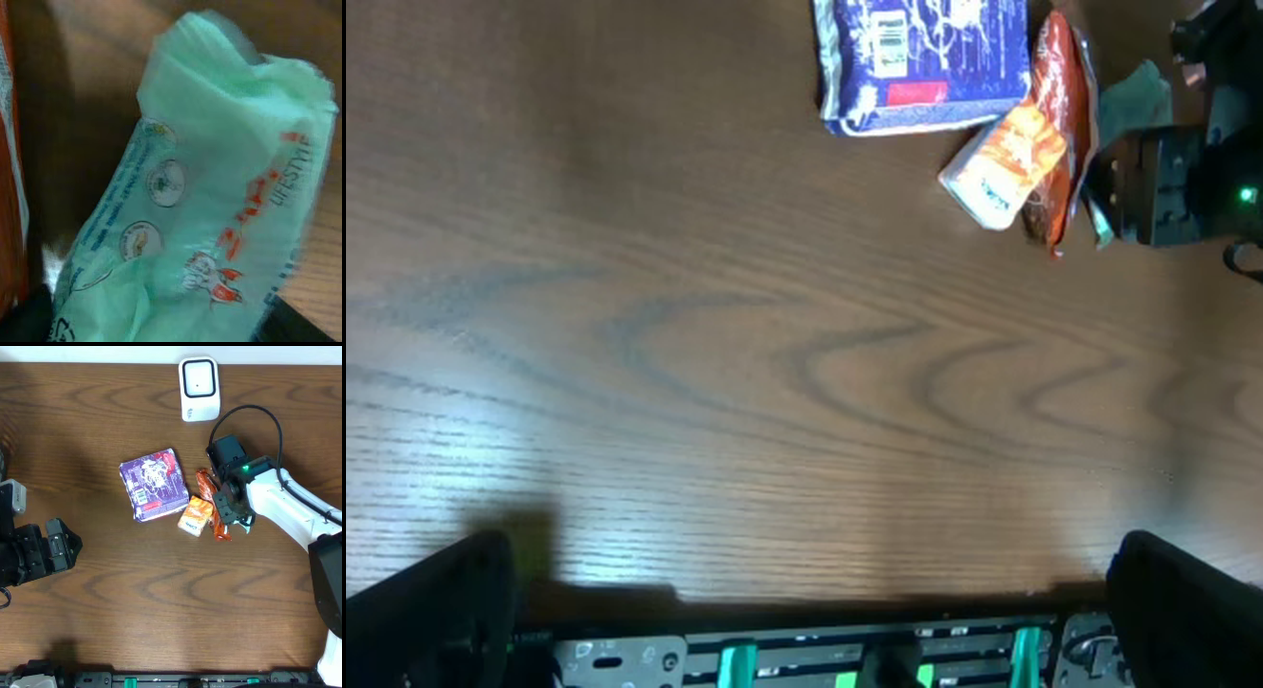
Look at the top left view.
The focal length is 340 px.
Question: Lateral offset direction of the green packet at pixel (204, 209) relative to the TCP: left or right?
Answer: right

